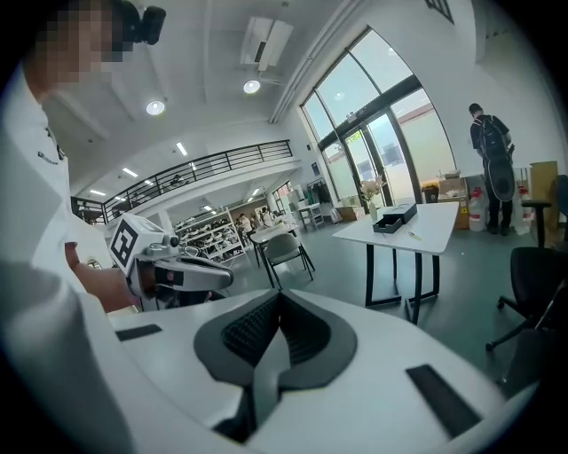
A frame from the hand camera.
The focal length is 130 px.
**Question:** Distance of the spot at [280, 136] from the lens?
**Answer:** That's 5.15 m.

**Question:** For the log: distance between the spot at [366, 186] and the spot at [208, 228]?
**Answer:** Around 4.44 m, point to point.

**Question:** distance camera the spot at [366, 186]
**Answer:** About 0.83 m from the camera.

